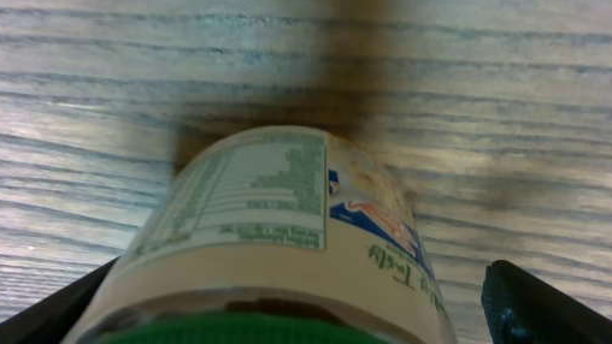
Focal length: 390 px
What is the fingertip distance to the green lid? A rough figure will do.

49 mm

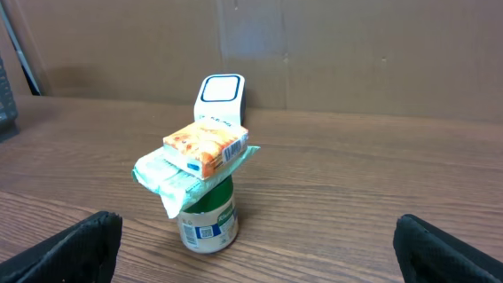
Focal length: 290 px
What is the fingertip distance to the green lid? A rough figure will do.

202 mm

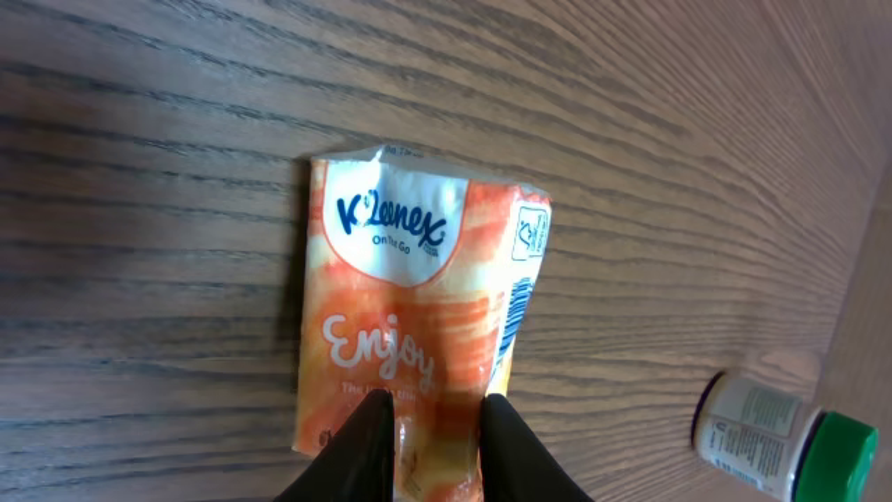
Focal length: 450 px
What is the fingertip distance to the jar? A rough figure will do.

292 mm

